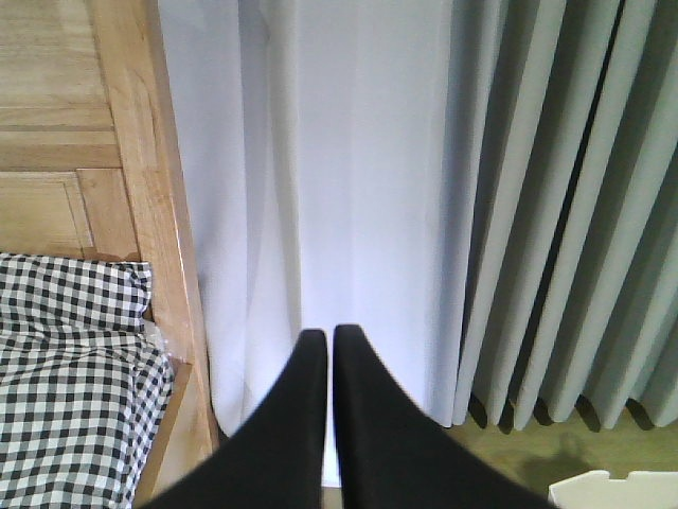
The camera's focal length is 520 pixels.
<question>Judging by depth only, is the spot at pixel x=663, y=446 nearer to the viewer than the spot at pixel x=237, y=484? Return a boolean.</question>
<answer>false</answer>
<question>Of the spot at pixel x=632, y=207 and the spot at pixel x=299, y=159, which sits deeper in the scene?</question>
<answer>the spot at pixel x=632, y=207</answer>
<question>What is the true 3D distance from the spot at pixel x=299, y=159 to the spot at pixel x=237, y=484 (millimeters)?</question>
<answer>708 mm</answer>
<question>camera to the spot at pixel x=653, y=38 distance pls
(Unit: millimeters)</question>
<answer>861 mm</answer>
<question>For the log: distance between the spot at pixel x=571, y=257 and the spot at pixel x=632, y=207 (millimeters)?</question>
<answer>136 mm</answer>
